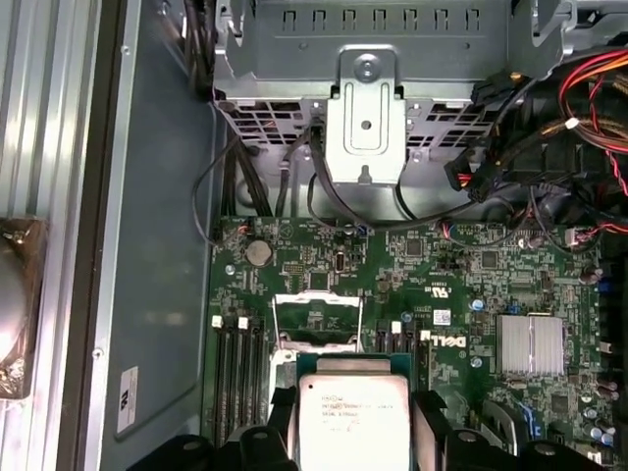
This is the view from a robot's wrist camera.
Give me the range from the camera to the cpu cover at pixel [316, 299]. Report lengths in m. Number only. 0.308
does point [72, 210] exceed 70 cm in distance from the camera No.
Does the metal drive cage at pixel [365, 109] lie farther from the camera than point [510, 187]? No.
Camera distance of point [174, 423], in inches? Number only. 10.2
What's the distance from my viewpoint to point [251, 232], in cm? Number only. 31.7
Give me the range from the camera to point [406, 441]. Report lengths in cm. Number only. 14.2
